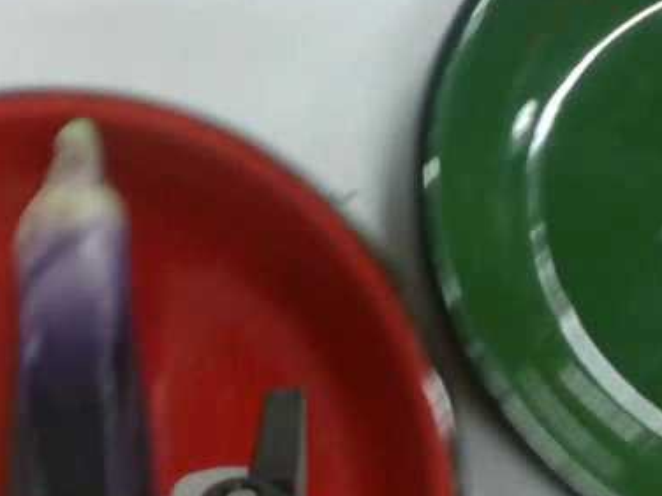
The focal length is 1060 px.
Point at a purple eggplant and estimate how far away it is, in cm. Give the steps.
Pixel: (81, 442)
Edges: (22, 352), (134, 352)
Size in pixels = 134 − 22 = 112 px
Actual size ≈ 2.9 cm
Depth = focal length × actual size / size in pixels = 1060 × 2.9 / 112 = 27.4 cm
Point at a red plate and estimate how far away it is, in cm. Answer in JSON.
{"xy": [261, 292], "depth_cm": 30.3}
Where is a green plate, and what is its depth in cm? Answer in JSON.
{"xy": [648, 264], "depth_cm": 30.3}
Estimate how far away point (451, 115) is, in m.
0.294
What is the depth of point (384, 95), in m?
0.331
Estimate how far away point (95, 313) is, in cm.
28.1
